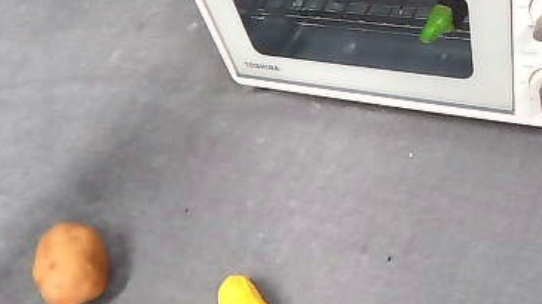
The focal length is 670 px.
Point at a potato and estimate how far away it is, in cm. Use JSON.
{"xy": [70, 267], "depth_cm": 58.7}
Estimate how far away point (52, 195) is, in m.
0.718
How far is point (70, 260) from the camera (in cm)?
59.0
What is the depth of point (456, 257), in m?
0.556
